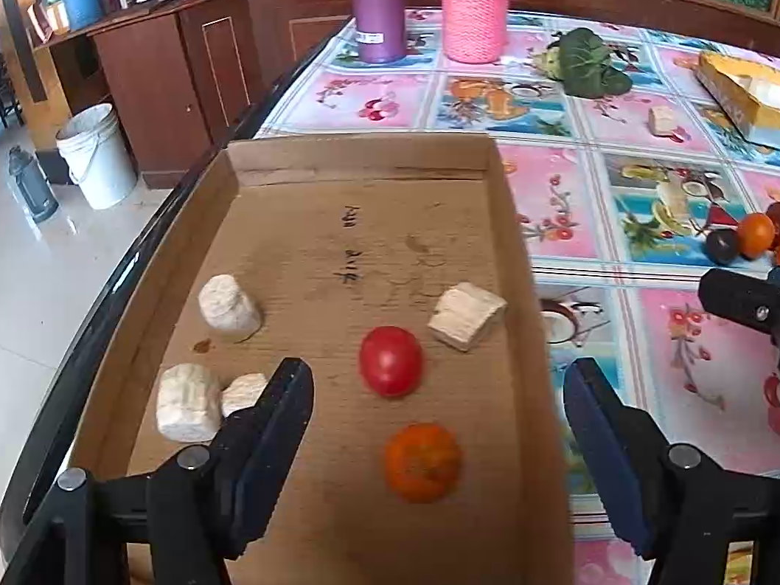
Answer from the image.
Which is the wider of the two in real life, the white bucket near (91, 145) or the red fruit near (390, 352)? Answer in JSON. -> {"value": "white bucket"}
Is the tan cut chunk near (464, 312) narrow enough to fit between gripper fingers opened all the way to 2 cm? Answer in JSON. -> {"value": false}
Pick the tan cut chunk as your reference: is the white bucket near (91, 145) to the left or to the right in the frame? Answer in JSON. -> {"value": "left"}
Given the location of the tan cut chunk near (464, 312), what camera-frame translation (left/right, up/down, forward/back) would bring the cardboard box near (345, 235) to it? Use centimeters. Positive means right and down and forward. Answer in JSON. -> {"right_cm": 7.3, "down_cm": 3.8, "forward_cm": -7.5}
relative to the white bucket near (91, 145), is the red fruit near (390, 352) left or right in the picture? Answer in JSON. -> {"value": "right"}
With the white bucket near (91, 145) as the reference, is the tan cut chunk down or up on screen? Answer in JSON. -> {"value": "down"}
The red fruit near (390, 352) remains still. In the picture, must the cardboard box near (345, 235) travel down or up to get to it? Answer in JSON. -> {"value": "down"}
